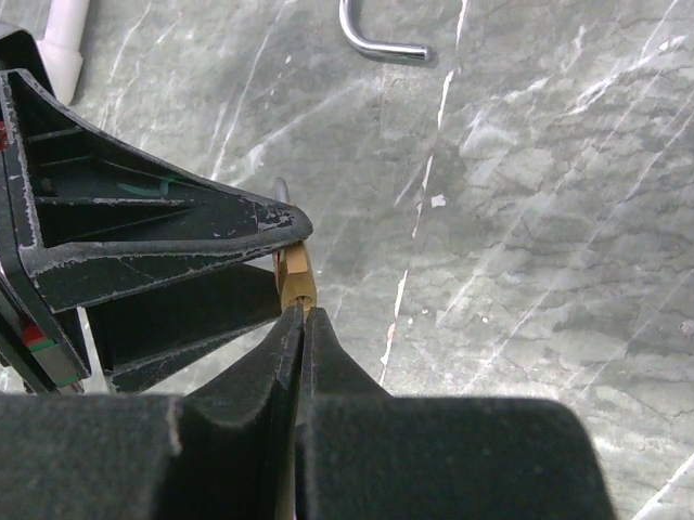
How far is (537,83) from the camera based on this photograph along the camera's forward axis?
0.209m

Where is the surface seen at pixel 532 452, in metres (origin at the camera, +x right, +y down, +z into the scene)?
(0.012, 0.013, 0.032)

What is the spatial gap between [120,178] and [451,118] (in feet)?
0.497

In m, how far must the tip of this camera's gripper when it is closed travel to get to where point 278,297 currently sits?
0.033

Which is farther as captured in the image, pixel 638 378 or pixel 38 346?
pixel 638 378

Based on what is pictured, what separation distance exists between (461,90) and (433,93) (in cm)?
1.4

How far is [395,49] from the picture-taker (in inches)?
9.36

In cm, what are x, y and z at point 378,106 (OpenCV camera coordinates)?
(1.6, -8.0, 24.7)

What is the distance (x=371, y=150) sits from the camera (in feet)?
0.814

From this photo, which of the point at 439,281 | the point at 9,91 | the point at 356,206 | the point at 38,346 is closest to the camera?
the point at 38,346

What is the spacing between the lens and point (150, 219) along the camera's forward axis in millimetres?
144

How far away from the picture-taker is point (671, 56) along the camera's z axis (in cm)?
18.6

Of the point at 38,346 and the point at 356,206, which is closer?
the point at 38,346

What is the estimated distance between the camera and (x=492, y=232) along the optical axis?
0.218m

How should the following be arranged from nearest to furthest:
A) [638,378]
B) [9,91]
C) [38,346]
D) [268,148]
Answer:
[38,346] → [9,91] → [638,378] → [268,148]

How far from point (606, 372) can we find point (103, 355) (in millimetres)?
193

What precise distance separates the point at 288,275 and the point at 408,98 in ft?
0.434

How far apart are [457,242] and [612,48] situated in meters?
0.101

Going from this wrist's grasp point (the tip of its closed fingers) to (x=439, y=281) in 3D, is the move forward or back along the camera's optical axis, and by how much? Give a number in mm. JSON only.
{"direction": "forward", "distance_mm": 81}

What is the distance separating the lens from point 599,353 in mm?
196

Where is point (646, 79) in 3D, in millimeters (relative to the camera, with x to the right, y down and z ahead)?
(118, -71, 190)

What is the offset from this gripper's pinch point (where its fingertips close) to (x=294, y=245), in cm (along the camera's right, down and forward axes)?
(-0.4, -2.3, 0.7)

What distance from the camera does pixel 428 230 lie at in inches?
9.15

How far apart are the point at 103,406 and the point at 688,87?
0.734ft

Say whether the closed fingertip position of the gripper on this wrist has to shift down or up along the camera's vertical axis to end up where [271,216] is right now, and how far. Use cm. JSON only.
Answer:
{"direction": "up", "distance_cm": 3.2}

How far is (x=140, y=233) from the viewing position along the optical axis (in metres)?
0.141

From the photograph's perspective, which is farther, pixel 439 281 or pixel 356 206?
pixel 356 206
